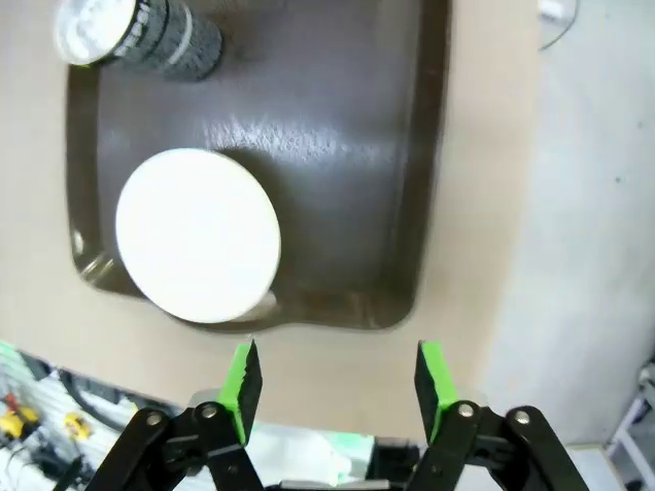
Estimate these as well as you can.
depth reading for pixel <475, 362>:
28.7 centimeters.
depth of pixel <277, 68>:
23.3 centimeters.
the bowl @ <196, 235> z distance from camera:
21.5 centimeters.
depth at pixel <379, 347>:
29.2 centimeters.
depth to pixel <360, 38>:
22.1 centimeters.
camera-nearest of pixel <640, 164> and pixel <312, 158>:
Pixel <312, 158>.
